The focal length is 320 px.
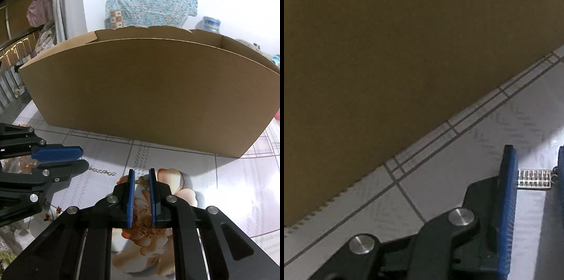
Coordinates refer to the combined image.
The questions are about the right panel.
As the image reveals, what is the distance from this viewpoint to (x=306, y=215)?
0.467ft

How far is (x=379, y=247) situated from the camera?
0.079 m

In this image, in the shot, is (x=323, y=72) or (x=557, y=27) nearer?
(x=323, y=72)

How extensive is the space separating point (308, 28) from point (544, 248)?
10.5cm

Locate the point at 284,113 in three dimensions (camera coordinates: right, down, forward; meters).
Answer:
(-0.044, -0.006, 0.094)

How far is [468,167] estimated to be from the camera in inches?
5.24

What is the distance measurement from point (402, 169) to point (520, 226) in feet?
0.180

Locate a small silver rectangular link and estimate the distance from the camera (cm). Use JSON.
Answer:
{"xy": [532, 178], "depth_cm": 12.3}

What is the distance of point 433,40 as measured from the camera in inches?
3.97

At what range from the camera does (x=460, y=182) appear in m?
0.131

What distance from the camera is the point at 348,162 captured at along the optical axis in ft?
0.421

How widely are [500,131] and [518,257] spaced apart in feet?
0.179

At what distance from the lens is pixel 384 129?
0.408 feet

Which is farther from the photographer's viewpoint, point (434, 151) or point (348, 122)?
point (434, 151)

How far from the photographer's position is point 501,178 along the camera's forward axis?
0.328ft

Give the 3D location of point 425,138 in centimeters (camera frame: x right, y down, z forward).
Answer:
(0.1, -0.1, 14.4)

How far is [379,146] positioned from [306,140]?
0.112 feet

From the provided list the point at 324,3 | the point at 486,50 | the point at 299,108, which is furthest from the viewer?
the point at 486,50
